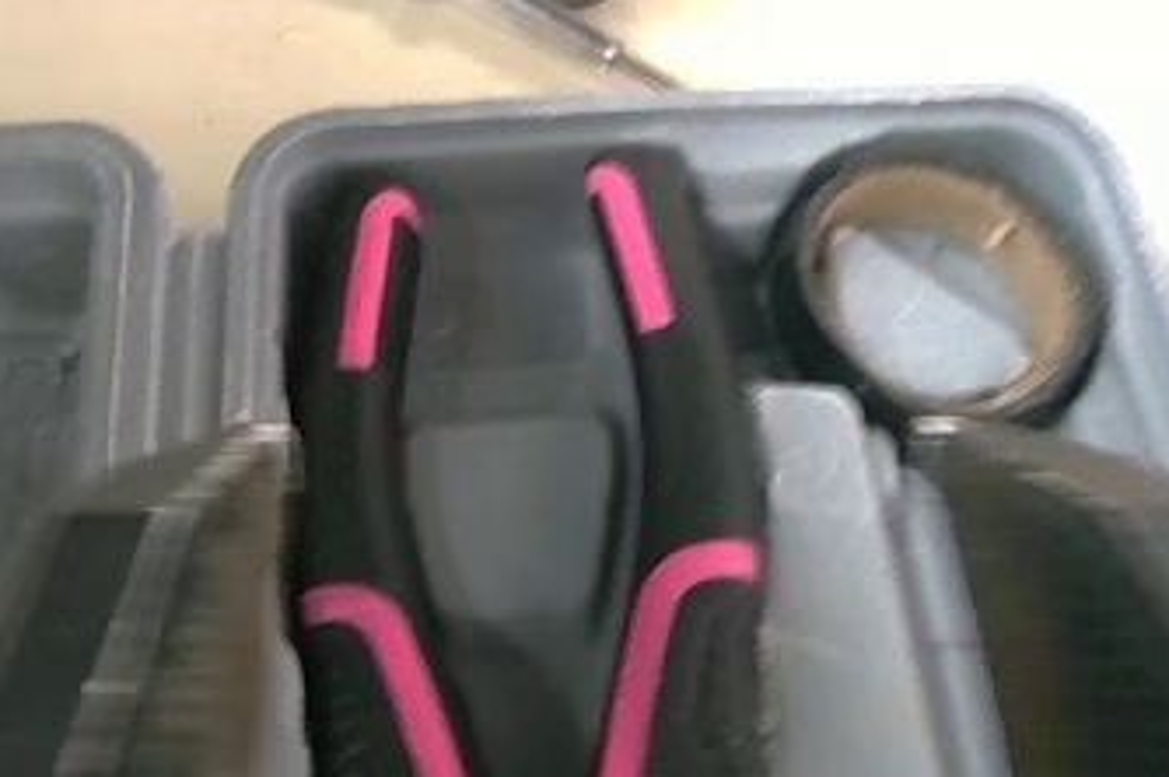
Q1. Does the black tape roll stretch wider than 2.5 centimeters? (Y/N)
A1. Y

Q2. Tell me the distance from the viewpoint to the black tape roll. A rough figure will do.
A2. ~18 centimeters

